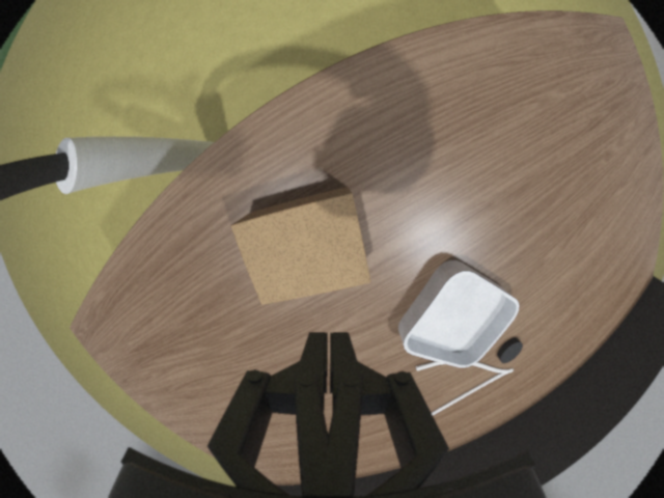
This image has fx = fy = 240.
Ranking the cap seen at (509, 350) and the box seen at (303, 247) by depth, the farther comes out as the cap.
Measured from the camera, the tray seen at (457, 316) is 11.3 in away.
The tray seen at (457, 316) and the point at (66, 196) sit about 77.6 in from each other.
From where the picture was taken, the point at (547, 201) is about 9.1 in away.
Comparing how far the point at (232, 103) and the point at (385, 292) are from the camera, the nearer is the point at (385, 292).
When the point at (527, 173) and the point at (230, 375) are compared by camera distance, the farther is the point at (230, 375).
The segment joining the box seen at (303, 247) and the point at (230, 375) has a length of 11.2 in.
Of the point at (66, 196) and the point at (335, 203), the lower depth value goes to the point at (335, 203).
